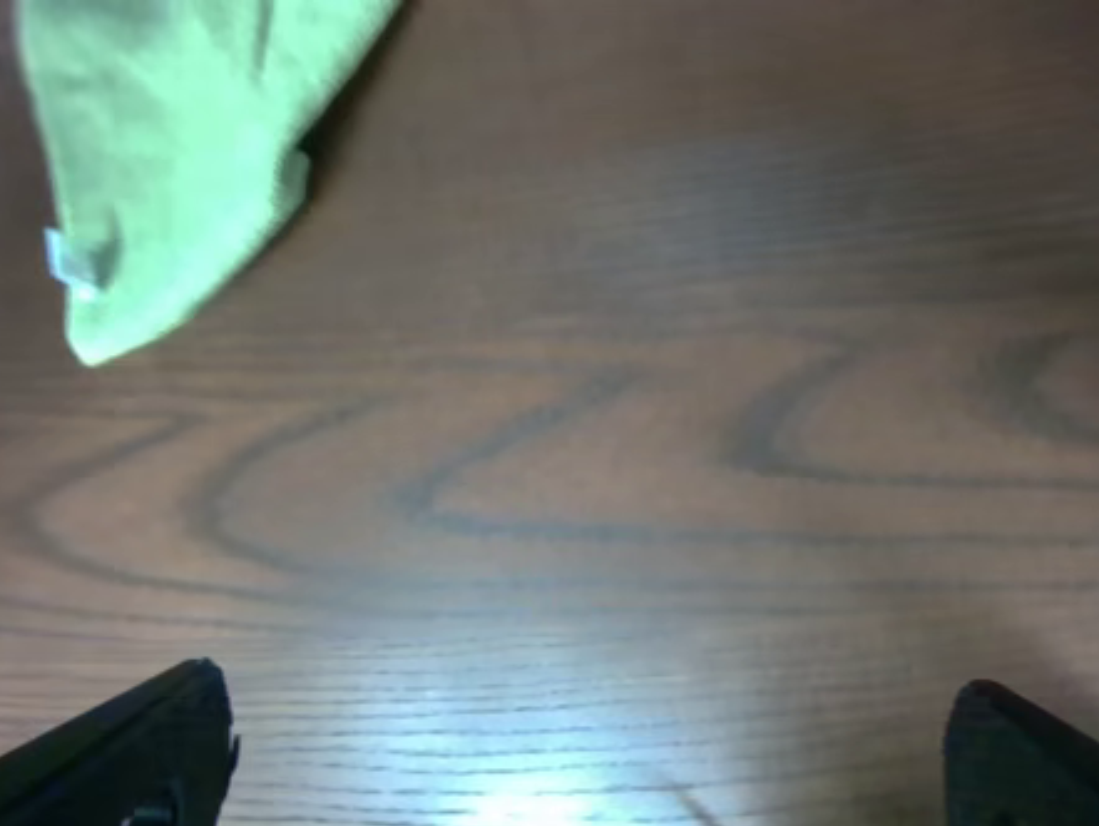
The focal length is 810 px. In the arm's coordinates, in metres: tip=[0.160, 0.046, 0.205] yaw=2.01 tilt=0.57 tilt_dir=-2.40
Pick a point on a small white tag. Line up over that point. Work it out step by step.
Small white tag: at (70, 262)
Spot straight below the gripper: (695, 597)
Offset right in the picture ≈ -0.271 m
Offset up in the picture ≈ 0.142 m
Picture right, in the arm's axes = (cos(yaw), sin(yaw)) = (cos(2.01), sin(2.01)) = (-0.425, 0.905)
Picture up, in the arm's axes = (-sin(yaw), cos(yaw)) = (-0.905, -0.425)
Move = offset right · picture right + offset up · picture up = -0.271 · (-0.425, 0.905) + 0.142 · (-0.905, -0.425) = (-0.013, -0.306) m
Goal = tip + move = (0.160, 0.046) + (-0.013, -0.306) = (0.147, -0.260) m
Length of the move = √((-0.013)² + (-0.306)²) = 0.306 m
Lined up to begin with (within 0.02 m)? 0.306 ≥ 0.02, so no
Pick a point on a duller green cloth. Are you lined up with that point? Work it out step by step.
Duller green cloth: at (180, 85)
Spot straight below the gripper: (695, 597)
Offset right in the picture ≈ -0.225 m
Offset up in the picture ≈ 0.222 m
Picture right, in the arm's axes = (cos(yaw), sin(yaw)) = (cos(2.01), sin(2.01)) = (-0.425, 0.905)
Picture up, in the arm's axes = (-sin(yaw), cos(yaw)) = (-0.905, -0.425)
Move = offset right · picture right + offset up · picture up = -0.225 · (-0.425, 0.905) + 0.222 · (-0.905, -0.425) = (-0.105, -0.298) m
Goal = tip + move = (0.160, 0.046) + (-0.105, -0.298) = (0.055, -0.252) m
Length of the move = √((-0.105)² + (-0.298)²) = 0.316 m
Lined up (within 0.02 m)? 0.316 ≥ 0.02, so no
